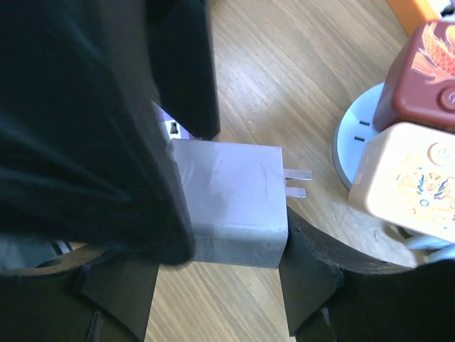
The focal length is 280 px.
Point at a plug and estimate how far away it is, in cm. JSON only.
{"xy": [231, 199], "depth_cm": 11.4}
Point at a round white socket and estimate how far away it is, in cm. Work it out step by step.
Location: (355, 142)
Edges: (337, 171), (380, 83)
Apparent span = sqrt((380 - 337)^2 + (171 - 83)^2) = 98 px
Real span ≈ 7.6 cm
Distance from the camera = focal length * real span / apparent span = 280 * 7.6 / 98 = 21.7 cm
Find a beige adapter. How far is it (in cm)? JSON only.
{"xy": [412, 192], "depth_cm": 15.5}
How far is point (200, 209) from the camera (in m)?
0.111
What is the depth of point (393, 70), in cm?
17.5
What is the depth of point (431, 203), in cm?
15.2
